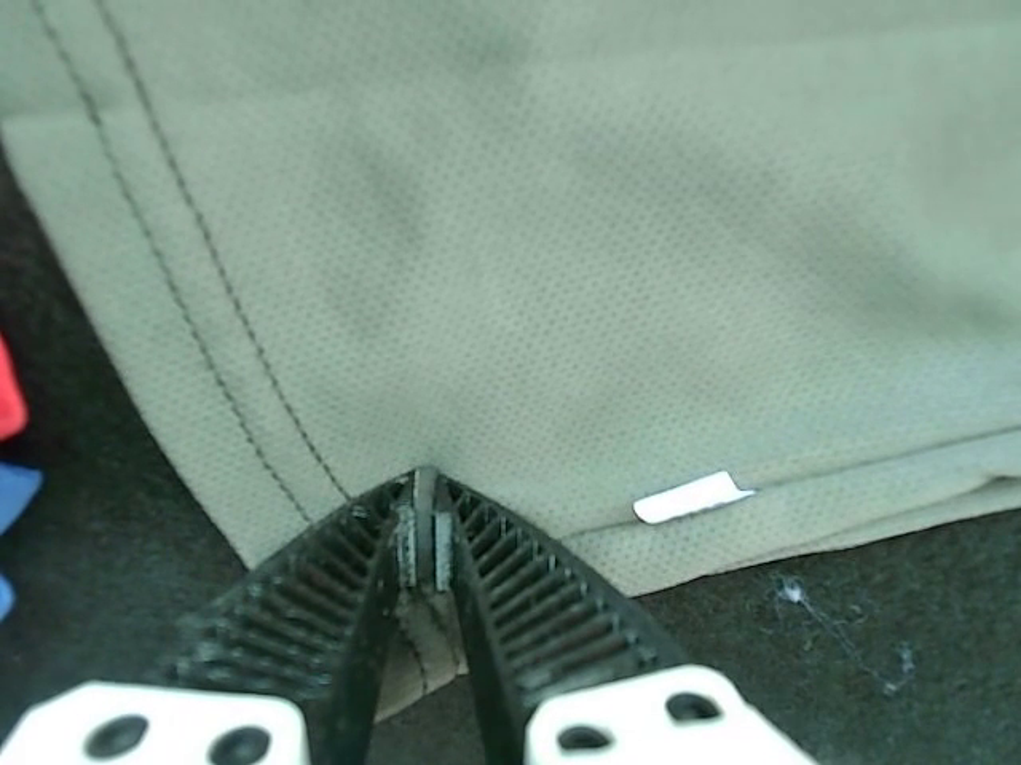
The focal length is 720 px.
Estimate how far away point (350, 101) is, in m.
0.132
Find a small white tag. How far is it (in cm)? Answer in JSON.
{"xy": [686, 499], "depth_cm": 14.8}
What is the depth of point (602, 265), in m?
0.140
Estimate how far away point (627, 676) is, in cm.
9.4
